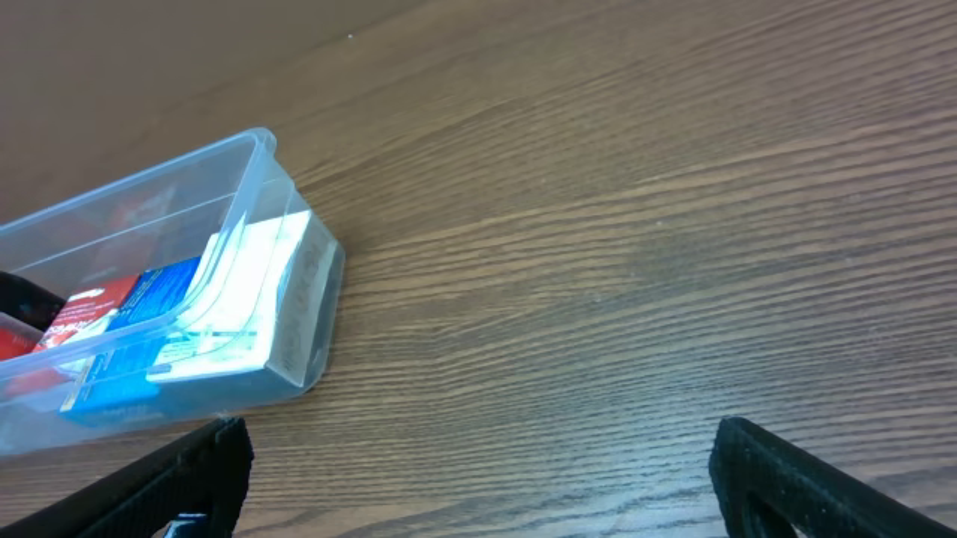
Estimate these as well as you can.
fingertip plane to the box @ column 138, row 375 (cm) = 15
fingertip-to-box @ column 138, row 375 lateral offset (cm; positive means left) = 20
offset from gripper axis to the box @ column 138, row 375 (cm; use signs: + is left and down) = 20, 10
